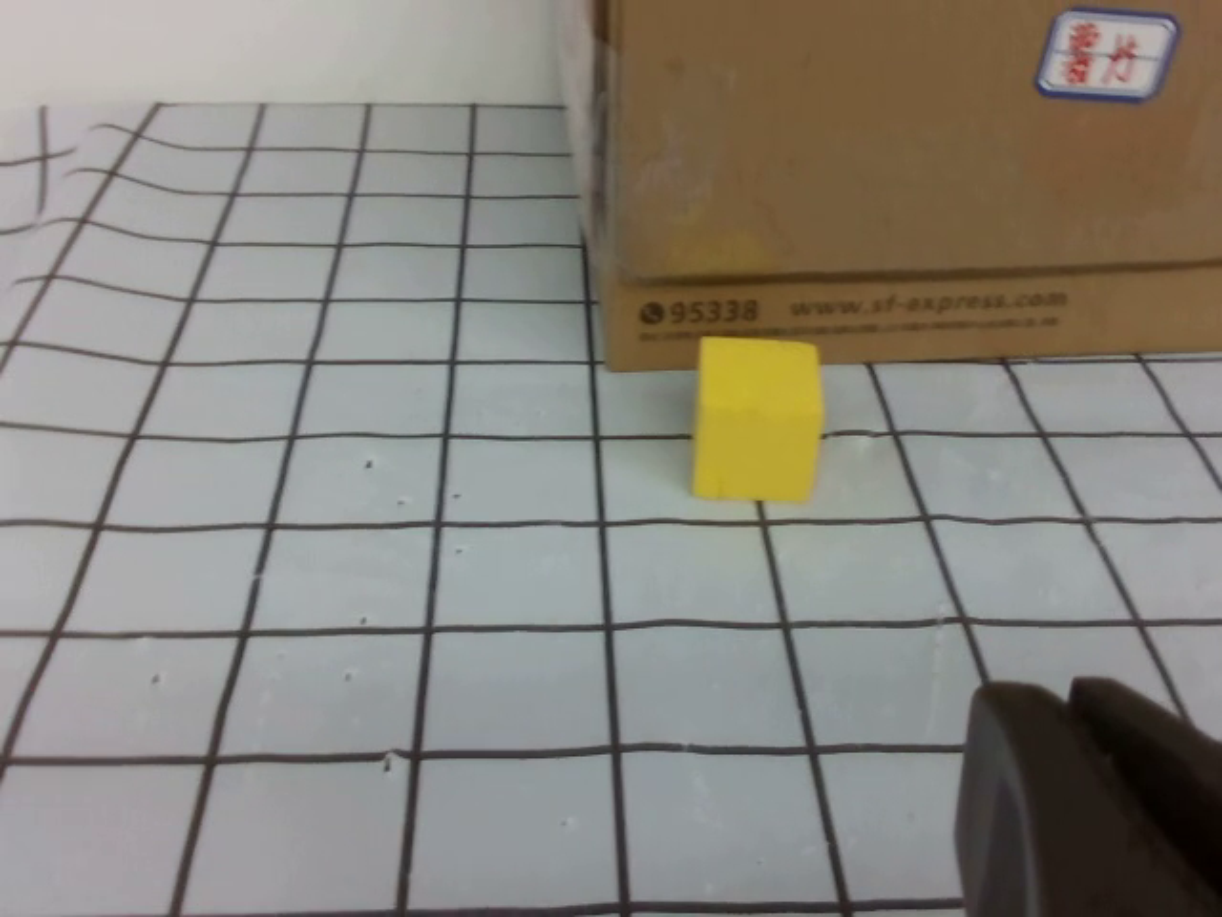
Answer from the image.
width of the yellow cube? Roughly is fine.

The estimated width of the yellow cube is 0.04 meters.

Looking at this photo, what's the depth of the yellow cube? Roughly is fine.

From the lens, the yellow cube is about 0.34 meters away.

